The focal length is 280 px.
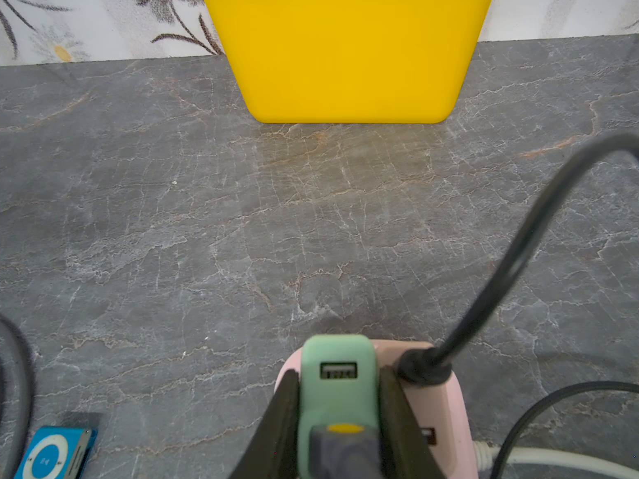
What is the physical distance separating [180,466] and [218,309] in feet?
0.269

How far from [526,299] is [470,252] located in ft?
0.144

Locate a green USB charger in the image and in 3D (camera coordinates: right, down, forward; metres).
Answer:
(338, 391), at (0.006, 0.041, 0.082)

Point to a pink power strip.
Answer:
(452, 401)

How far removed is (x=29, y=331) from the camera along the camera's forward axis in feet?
0.702

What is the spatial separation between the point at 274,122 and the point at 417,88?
5.48 inches

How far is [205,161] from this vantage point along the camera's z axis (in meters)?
0.275

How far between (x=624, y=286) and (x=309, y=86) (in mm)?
271

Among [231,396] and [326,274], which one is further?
[326,274]

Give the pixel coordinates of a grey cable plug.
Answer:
(345, 454)

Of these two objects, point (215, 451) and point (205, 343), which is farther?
point (205, 343)

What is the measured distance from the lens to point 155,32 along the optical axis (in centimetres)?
37.9

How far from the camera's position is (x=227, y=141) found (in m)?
0.284

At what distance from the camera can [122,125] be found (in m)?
0.317

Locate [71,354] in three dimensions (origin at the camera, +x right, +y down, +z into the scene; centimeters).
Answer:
(-16.9, 7.3, 20.2)

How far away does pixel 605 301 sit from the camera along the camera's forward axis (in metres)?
0.172

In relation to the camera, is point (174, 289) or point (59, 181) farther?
point (59, 181)

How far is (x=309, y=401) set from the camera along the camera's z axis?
0.268 feet

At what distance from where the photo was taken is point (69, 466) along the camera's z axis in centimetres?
16.1

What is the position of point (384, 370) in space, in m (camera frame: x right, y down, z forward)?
(0.021, 0.040, 0.090)
